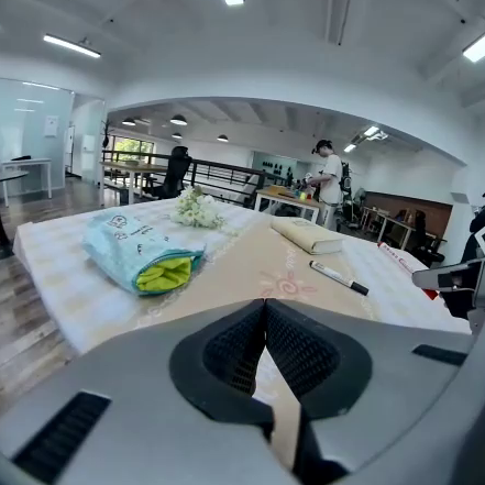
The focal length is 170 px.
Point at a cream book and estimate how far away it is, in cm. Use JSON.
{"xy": [307, 233], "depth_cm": 49.7}
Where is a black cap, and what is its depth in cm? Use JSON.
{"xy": [359, 289], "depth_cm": 30.8}
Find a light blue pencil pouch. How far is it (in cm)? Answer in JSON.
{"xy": [140, 250], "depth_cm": 20.0}
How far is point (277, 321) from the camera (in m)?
0.09
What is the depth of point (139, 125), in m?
4.37
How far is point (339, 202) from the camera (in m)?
2.20
